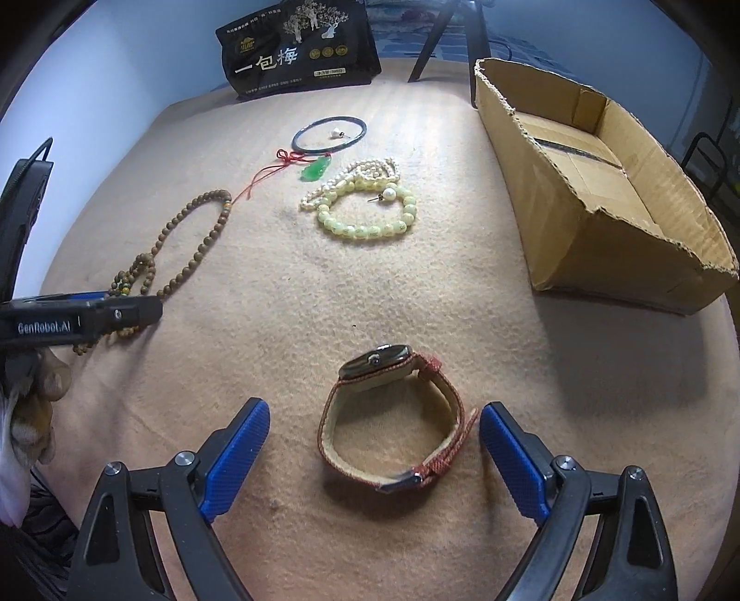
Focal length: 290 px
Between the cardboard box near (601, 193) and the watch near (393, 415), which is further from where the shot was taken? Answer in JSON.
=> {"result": "cardboard box"}
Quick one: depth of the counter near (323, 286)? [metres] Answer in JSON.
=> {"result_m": 0.149}
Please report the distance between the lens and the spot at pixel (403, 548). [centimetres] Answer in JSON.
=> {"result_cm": 9.3}
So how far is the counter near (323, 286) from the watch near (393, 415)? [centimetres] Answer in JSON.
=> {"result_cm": 7.5}
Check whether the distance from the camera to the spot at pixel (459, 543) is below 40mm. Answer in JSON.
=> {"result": false}
